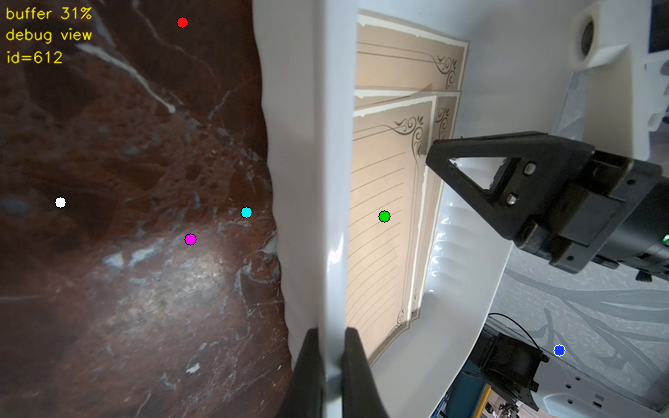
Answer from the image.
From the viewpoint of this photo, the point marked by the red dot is 8.2 cm away.
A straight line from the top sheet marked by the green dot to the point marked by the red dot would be 15.4 cm long.
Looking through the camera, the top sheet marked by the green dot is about 18.5 cm away.
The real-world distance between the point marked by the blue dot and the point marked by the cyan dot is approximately 94.4 cm.
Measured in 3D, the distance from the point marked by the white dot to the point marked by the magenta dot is 4.1 cm.
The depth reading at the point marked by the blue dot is 65.7 cm.
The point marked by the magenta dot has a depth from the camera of 10.6 cm.
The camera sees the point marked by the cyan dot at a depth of 11.9 cm.
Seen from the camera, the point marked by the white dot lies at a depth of 7.6 cm.
